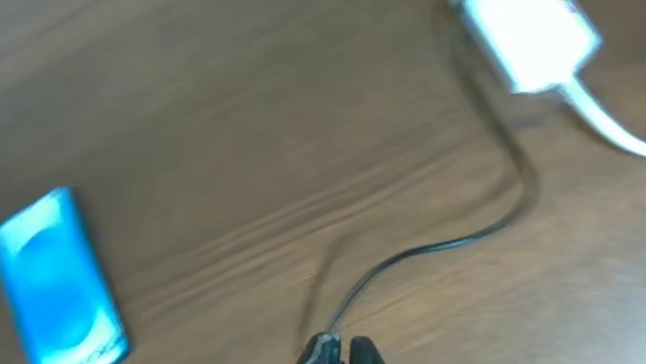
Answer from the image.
depth to the spot at pixel 486,322	37 cm.
the spot at pixel 159,143 observed depth	47 cm.
line length the spot at pixel 417,222 to the spot at pixel 422,25	17 cm.
camera distance the spot at pixel 366,76 minus the spot at pixel 614,222	7 cm.
